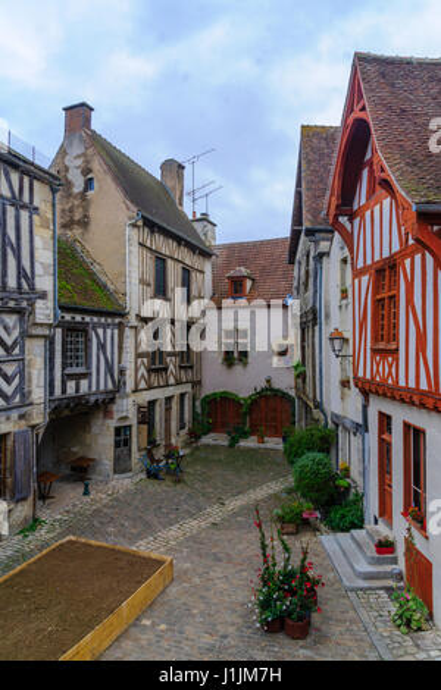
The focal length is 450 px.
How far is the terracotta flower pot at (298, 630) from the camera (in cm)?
552.7
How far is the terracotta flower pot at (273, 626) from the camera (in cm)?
566.4
